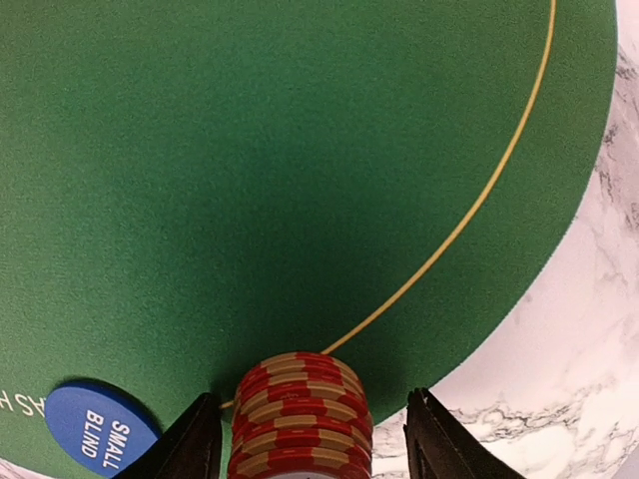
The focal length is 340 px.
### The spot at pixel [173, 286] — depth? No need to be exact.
3 in

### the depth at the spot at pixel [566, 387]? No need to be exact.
5 in

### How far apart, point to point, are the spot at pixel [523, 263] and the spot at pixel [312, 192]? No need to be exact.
3 in

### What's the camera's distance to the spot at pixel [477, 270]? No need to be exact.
4 in

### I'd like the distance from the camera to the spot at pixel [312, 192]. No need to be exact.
3 in

